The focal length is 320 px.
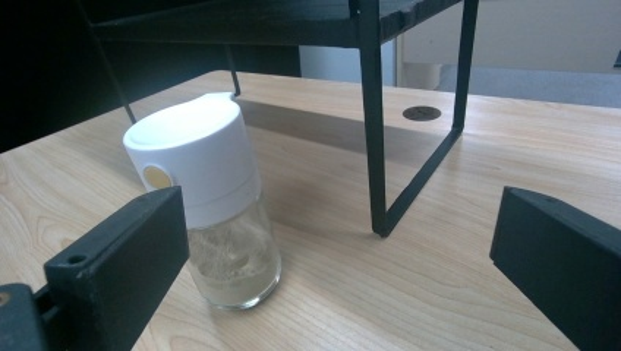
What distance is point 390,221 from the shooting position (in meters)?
0.291

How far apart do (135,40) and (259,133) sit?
205 millimetres

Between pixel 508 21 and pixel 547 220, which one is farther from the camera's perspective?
pixel 508 21

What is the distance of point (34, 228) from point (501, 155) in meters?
0.546

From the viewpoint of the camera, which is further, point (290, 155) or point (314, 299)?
point (290, 155)

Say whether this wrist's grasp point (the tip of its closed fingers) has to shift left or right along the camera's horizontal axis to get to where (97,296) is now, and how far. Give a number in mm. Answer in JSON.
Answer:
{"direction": "left", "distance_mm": 47}

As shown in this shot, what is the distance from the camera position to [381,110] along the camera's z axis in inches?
8.49

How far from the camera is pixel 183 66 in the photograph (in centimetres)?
105.2

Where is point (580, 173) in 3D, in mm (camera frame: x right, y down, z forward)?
(275, -2, 321)

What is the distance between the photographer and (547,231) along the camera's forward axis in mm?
73

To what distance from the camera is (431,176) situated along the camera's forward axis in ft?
1.150

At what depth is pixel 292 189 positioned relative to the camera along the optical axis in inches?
14.35

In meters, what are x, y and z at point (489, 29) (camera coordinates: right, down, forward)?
(0.762, -0.616, 1.337)

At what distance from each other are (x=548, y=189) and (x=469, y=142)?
11.1 cm

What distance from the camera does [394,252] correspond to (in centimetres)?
26.7

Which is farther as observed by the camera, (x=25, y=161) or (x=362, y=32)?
(x=25, y=161)

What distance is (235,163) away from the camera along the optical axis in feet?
0.578

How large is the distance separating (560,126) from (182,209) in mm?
478

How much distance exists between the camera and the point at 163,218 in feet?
0.265

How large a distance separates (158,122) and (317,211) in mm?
184

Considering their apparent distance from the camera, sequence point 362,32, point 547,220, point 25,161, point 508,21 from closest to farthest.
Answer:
point 547,220, point 362,32, point 25,161, point 508,21

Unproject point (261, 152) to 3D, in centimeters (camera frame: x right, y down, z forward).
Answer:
(-6.8, -3.2, 45.0)

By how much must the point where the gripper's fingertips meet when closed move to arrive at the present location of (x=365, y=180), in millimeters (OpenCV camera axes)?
(54, -1, 248)

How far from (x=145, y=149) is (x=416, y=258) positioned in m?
0.213

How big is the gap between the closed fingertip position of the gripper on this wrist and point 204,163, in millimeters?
83

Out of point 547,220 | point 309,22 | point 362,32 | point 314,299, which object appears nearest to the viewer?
point 547,220

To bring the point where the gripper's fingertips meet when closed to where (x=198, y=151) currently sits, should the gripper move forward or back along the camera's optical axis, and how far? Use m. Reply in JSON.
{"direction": "forward", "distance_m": 0.048}
